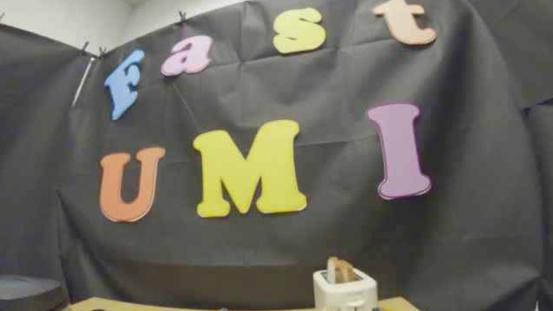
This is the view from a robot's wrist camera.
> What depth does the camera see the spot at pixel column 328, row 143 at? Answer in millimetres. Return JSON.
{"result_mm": 859}
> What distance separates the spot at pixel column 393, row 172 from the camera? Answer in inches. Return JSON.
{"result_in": 30.6}
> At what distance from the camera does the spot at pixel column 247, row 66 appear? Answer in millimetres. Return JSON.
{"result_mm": 1030}
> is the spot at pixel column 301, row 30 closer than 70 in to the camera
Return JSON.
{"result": true}
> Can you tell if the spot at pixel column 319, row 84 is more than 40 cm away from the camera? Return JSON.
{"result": true}
